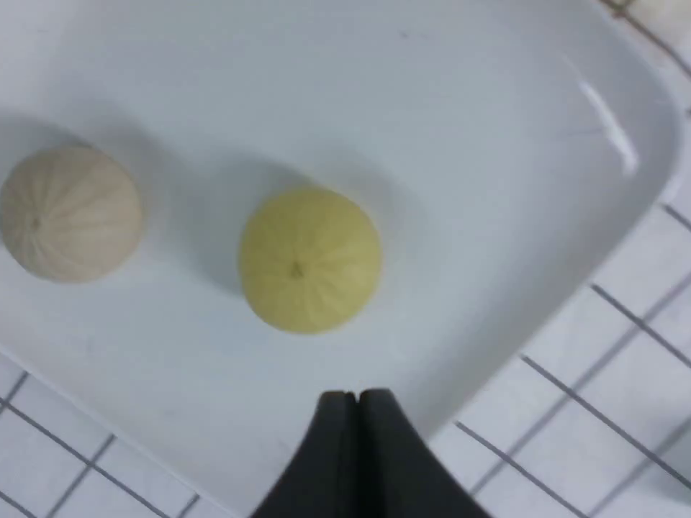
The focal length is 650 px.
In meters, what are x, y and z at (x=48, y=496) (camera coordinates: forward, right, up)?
(0.307, -0.141, -0.113)

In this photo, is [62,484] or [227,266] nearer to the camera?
[227,266]

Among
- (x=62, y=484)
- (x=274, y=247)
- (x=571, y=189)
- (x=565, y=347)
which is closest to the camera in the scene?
(x=274, y=247)

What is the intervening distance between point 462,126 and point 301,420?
14.0 cm

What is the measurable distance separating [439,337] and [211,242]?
0.103 meters

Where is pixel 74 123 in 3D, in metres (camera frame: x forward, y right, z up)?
(0.266, -0.111, 0.055)

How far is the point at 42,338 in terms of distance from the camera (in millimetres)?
279

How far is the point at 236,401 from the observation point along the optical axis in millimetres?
283

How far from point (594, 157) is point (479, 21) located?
66mm

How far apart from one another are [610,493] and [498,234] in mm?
128

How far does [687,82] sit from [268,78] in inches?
6.24

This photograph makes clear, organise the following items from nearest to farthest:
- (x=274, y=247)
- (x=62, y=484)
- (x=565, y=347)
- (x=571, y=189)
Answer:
(x=274, y=247) < (x=571, y=189) < (x=565, y=347) < (x=62, y=484)

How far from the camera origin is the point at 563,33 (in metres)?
0.235

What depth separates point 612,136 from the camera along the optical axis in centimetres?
24.3

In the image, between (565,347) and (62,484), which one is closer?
(565,347)

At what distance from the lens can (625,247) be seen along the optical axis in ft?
0.875

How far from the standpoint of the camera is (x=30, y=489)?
0.307 metres

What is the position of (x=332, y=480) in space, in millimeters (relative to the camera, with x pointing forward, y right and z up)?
(84, -2, -29)

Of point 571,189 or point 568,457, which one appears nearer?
point 571,189

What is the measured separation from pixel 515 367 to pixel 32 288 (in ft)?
0.688

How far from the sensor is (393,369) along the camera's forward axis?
0.275 metres

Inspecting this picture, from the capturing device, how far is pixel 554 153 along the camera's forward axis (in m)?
0.251

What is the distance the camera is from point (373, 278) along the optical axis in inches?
9.49
